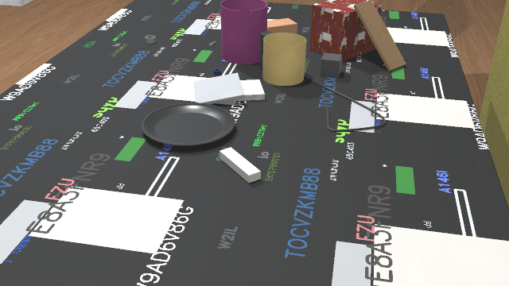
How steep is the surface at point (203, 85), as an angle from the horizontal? Roughly 9°.
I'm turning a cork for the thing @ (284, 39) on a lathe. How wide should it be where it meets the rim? Roughly 2.6 inches.
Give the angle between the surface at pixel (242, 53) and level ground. Roughly 89°.
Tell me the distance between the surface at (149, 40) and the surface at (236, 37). Roughly 8.0 inches.
